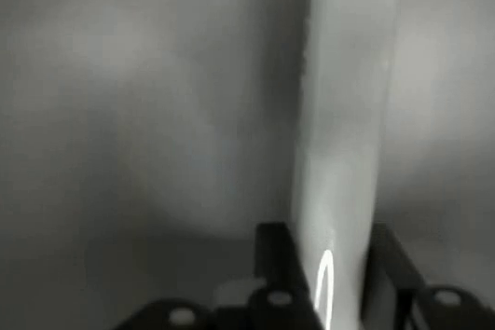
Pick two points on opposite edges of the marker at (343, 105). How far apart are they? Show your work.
Physical size ≈ 1.7 cm
Edges: (301, 100), (381, 110)
Size in the image = √((381 - 301)² + (110 - 100)²) = 81 px
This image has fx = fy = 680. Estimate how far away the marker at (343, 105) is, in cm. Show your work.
Depth = focal length × physical size / size in the image = 680 × 1.7 / 81 = 14.3 cm
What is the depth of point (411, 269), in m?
0.142
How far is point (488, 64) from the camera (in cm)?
19.0
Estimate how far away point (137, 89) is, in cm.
19.0
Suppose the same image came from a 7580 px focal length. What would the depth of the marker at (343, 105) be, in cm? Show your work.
Depth = focal length × physical size / size in the image = 7580 × 1.7 / 81 = 159.1 cm
